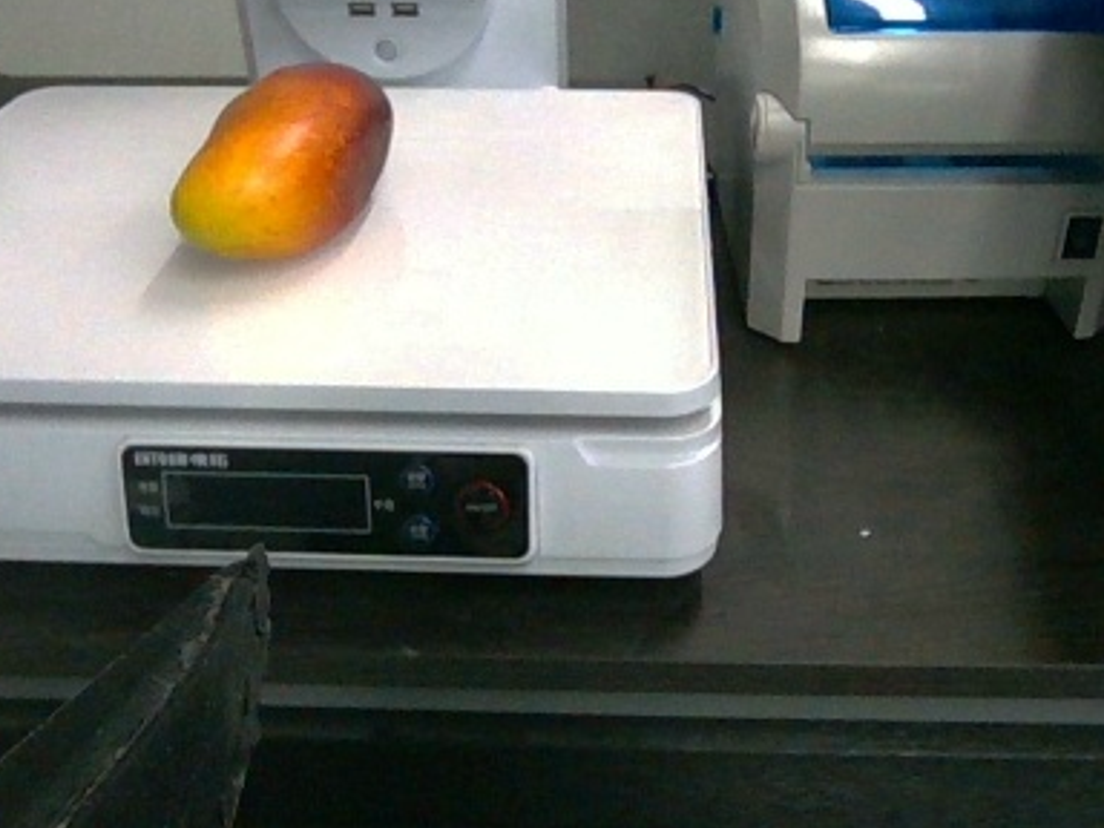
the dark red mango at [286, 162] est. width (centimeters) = 6.1
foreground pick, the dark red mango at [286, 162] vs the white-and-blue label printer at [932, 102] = dark red mango
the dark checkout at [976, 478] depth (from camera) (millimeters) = 466
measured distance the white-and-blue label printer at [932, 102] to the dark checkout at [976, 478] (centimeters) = 16.0
